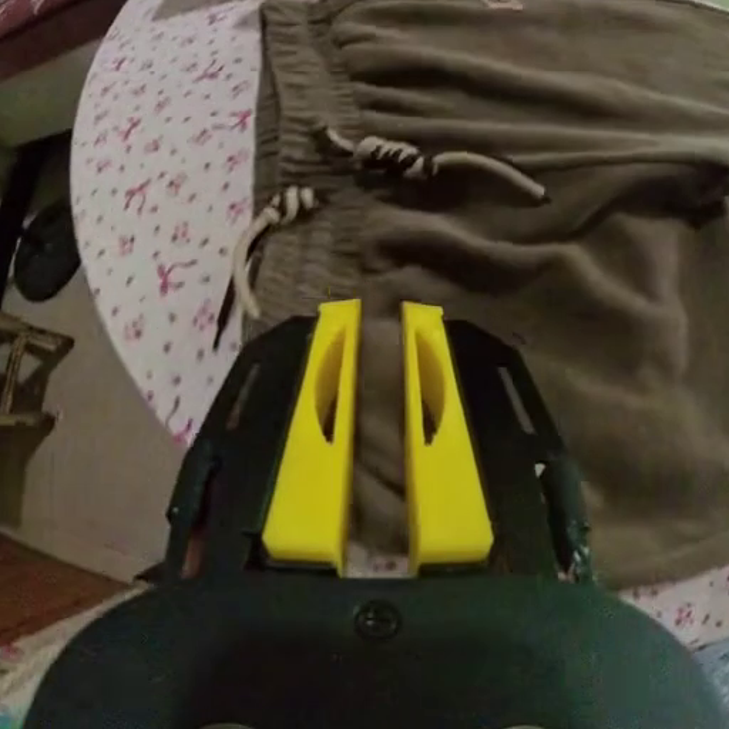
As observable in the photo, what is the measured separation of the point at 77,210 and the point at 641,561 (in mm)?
489

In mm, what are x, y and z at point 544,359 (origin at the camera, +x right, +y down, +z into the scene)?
(103, -1, 215)

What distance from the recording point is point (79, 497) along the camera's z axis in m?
1.090

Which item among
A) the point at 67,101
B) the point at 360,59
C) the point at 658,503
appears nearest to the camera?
the point at 658,503

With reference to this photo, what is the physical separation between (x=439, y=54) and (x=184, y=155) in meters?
0.215

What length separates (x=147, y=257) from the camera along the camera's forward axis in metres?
0.264

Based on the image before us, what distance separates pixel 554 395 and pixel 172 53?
0.461 metres

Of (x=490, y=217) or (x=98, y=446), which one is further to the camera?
(x=98, y=446)

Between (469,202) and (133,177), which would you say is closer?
(469,202)

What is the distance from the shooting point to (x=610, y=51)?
9.63 inches

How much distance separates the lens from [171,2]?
324 mm

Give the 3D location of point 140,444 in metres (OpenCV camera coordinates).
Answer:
(-0.661, 0.252, 1.081)

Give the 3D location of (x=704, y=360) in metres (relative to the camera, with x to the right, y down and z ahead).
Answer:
(0.218, 0.005, 0.202)

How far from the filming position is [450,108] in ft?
0.792

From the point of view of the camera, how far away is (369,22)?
242mm

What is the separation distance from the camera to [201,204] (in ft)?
0.872

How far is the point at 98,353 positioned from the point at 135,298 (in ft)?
3.676

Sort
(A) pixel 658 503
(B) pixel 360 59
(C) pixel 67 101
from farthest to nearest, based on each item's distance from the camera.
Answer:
(C) pixel 67 101, (B) pixel 360 59, (A) pixel 658 503

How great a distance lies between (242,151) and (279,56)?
0.258 feet

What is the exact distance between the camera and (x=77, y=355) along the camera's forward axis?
3.774 feet

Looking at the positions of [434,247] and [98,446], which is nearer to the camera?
[434,247]

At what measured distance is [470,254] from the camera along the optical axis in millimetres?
215

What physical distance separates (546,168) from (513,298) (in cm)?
8.7
